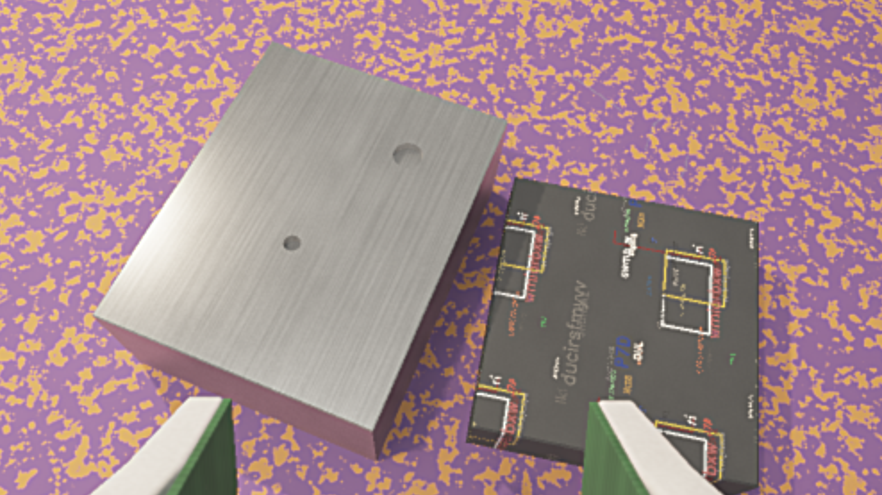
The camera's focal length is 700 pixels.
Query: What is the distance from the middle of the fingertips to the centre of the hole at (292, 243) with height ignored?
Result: About 4in
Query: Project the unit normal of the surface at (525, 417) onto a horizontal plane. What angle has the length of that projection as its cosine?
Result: About 90 degrees
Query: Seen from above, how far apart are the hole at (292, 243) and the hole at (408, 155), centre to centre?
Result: About 2in
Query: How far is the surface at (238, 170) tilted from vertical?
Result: About 90 degrees
